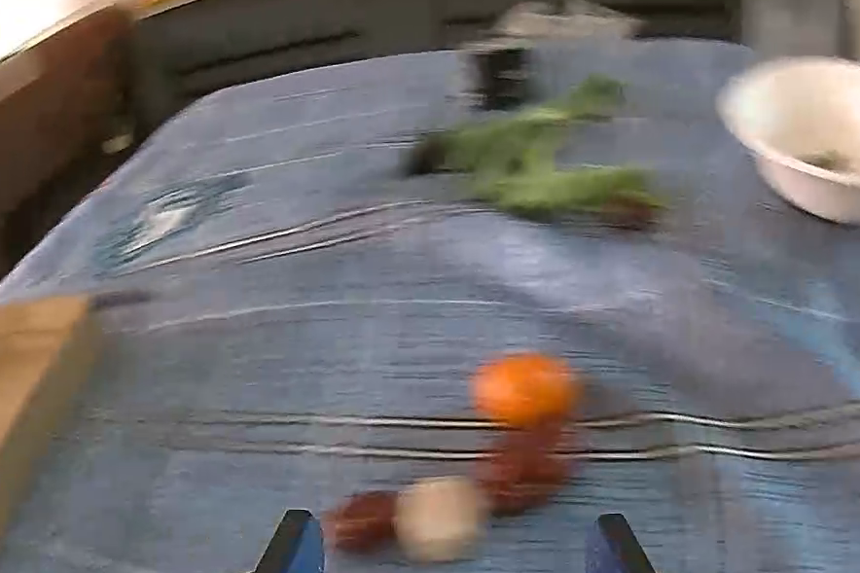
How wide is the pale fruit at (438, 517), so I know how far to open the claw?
3.5 cm

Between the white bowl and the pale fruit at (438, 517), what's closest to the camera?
the pale fruit

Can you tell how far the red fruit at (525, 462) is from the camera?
21.4 cm

